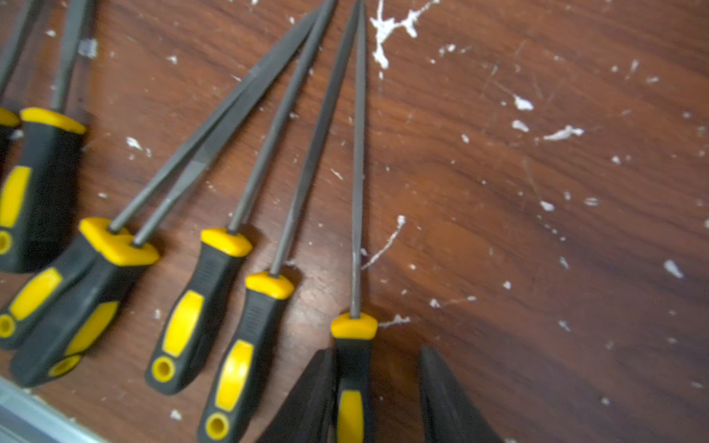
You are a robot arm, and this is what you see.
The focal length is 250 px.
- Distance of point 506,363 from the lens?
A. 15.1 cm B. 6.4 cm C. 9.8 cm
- C. 9.8 cm
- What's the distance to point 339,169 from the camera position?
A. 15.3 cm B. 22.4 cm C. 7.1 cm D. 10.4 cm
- D. 10.4 cm
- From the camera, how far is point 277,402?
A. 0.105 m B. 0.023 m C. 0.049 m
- A. 0.105 m
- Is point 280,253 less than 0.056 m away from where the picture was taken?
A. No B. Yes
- A. No
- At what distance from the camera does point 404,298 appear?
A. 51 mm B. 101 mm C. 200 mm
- B. 101 mm
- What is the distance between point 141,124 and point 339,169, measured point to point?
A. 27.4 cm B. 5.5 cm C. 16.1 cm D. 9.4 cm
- D. 9.4 cm
